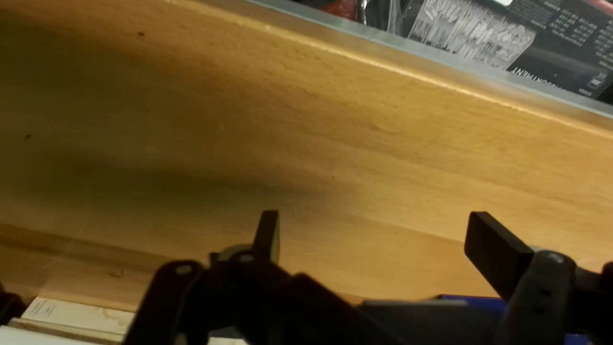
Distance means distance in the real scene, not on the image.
From point [405, 43] to point [578, 269] it is 191 mm.
As far as I can tell, point [59, 242] is 293 mm from the camera.
The distance from the camera to point [578, 269] is 118 mm.
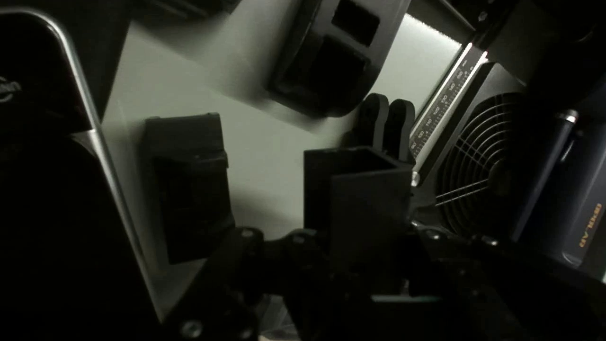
From the caliper located at [447, 94] to the fan located at [488, 151] it is 55 mm.
As far as I can tell, the caliper located at [447, 94] is 240 mm from the camera.
The distance from the camera to the fan located at [488, 151] is 256 mm.
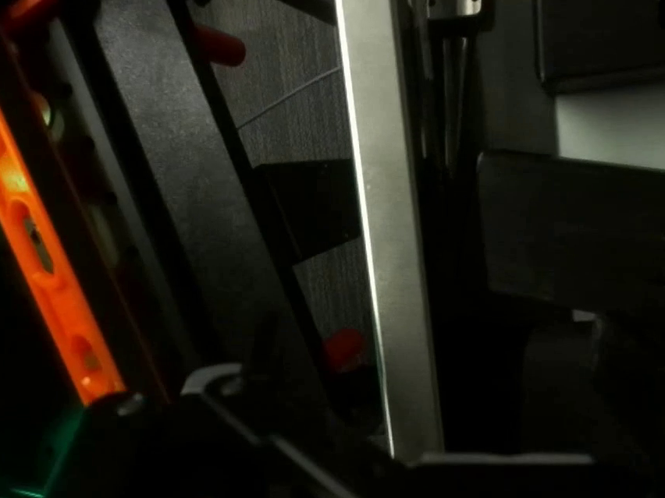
From point [632, 115] to the pulled-out drawer located at [394, 224] it is 97 mm.
As far as I can tell, point [632, 115] is 198 mm from the camera.
The distance from the camera to the pulled-out drawer located at [394, 224] is 170 mm.
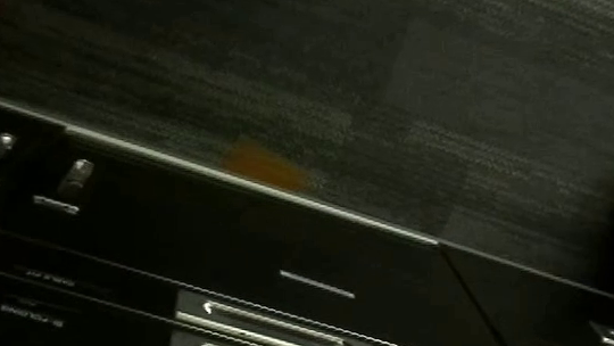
From the dark metal cabinet located at [262, 241] to point [363, 62] it is 484 mm.
As far as I can tell, the dark metal cabinet located at [262, 241] is 1028 mm from the camera.
The distance from the camera to point [111, 25] is 1363 mm.
